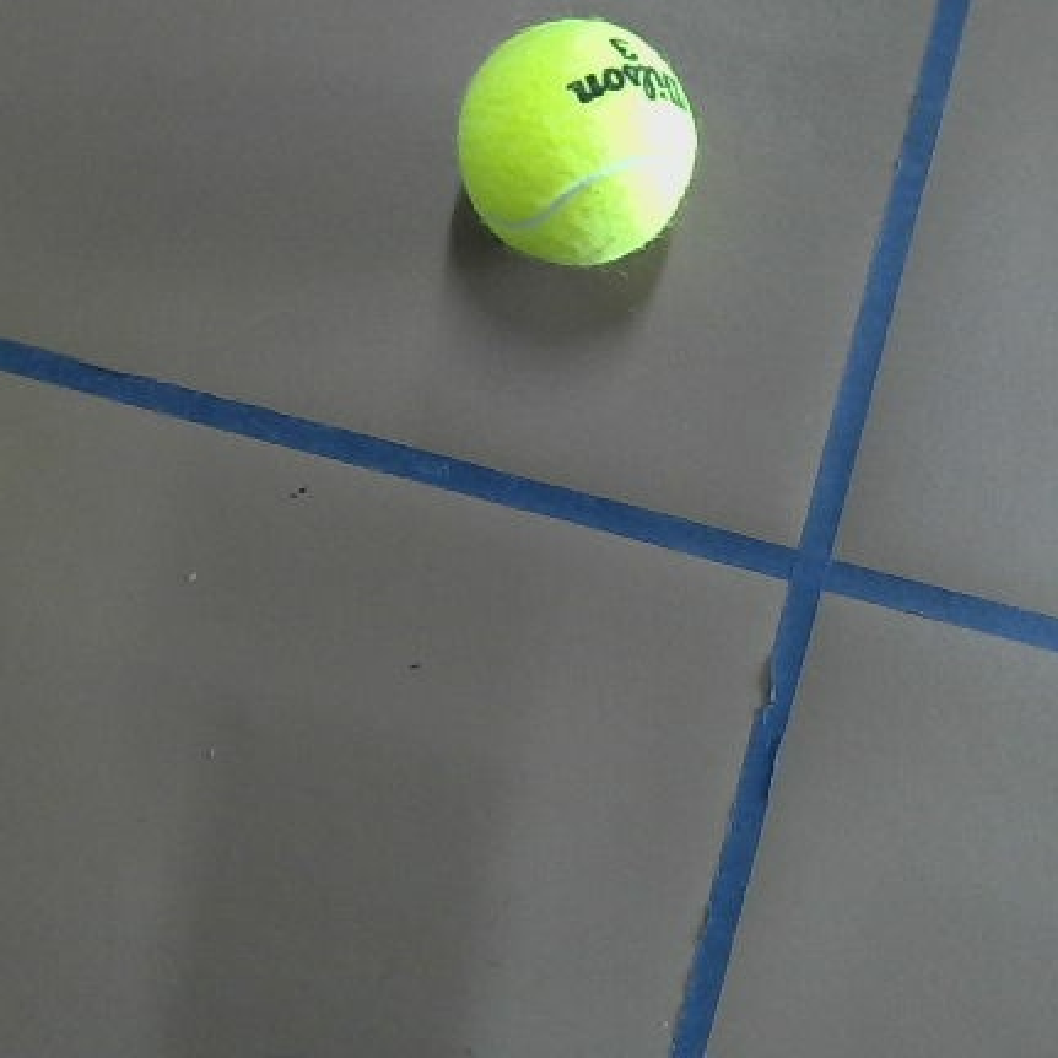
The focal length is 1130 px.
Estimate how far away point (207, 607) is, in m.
0.35
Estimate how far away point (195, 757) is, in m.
0.35
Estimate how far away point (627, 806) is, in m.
0.34
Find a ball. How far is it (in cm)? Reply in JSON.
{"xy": [575, 123], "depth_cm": 29.8}
